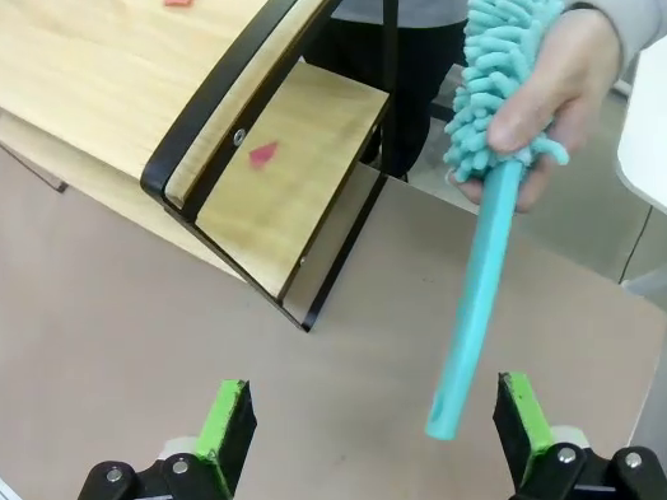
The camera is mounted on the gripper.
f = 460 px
- closest to lens, point (628,153) or point (311,73): Point (311,73)
- depth to point (74,489): 0.449 meters
- estimated depth of point (544,311): 0.476 meters
- greater camera distance (point (70,129), point (241,233)): Point (241,233)
